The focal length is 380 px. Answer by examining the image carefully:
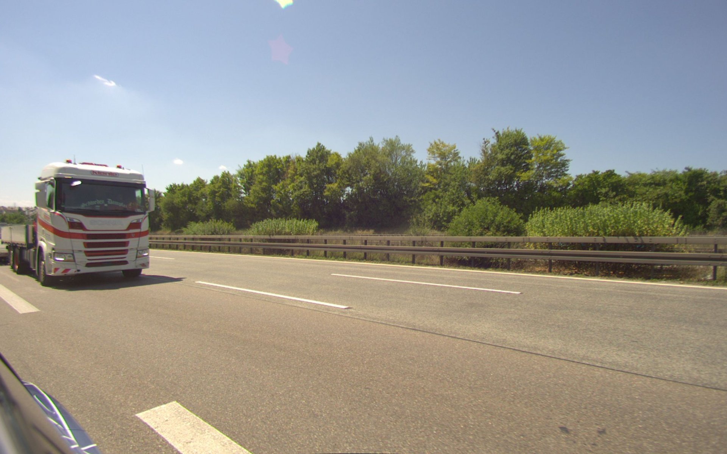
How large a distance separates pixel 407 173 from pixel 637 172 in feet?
75.7

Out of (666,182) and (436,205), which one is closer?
(666,182)

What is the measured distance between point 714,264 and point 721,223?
5447 mm

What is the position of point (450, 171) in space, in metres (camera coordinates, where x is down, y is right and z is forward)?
(-5.94, 10.48, 42.70)

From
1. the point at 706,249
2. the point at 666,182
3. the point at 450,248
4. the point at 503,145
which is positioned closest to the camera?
the point at 706,249

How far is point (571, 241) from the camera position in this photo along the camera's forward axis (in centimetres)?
1182

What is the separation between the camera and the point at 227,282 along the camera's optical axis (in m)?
11.0

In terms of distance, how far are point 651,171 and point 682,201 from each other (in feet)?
10.5

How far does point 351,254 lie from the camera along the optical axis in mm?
18692

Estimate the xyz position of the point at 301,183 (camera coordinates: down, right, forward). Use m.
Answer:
(-6.12, -8.38, 56.21)

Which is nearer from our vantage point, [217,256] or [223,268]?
[223,268]

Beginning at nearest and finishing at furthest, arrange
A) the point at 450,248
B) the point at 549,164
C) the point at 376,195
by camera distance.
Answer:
the point at 450,248 < the point at 549,164 < the point at 376,195

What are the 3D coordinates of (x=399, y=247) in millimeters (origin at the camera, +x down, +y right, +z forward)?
(896, 1739, 15806)

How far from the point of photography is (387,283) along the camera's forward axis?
10.3 m

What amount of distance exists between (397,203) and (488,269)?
32396 mm

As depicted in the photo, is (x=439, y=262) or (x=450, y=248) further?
(x=439, y=262)

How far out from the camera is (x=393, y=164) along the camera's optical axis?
48494mm

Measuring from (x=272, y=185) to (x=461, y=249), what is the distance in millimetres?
53362

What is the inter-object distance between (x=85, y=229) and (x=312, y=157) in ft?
146

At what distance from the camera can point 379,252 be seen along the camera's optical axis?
16.5m

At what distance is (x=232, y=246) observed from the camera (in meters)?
24.2

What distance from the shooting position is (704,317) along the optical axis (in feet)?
19.3

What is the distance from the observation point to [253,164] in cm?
7202
